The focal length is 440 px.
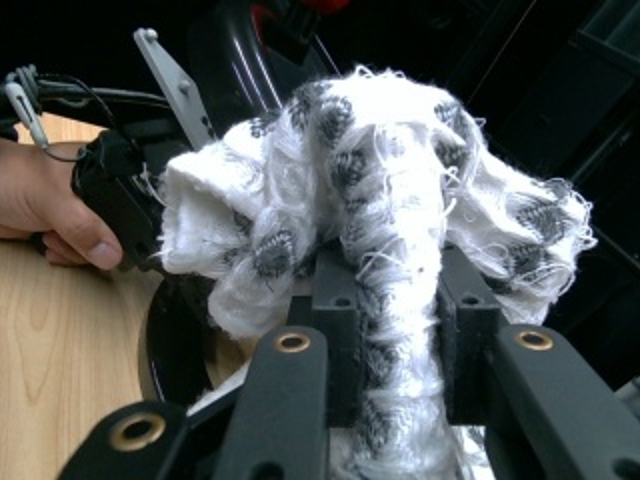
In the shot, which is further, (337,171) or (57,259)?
(57,259)

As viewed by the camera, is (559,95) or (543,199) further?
(559,95)

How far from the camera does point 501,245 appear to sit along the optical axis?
0.343 feet

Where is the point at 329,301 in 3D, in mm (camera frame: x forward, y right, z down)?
(77, 2, 11)

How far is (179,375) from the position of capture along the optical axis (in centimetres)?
28.2

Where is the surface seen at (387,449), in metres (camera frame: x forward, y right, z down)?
(0.076, 0.012, 0.037)

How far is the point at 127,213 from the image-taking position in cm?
26.3

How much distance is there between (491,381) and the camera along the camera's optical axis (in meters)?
0.072

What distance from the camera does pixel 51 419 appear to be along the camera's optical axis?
0.783 feet

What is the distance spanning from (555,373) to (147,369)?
0.867 feet

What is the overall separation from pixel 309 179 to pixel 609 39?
2346mm

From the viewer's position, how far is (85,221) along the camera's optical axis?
27.0 centimetres

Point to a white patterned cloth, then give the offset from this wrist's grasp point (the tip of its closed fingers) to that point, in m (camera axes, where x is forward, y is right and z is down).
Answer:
(367, 201), offset (-0.026, -0.007, -0.014)

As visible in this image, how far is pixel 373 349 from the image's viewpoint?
80mm

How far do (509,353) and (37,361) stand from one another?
0.276 meters

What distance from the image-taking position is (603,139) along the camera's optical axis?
167.9 centimetres

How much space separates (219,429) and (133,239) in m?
0.232
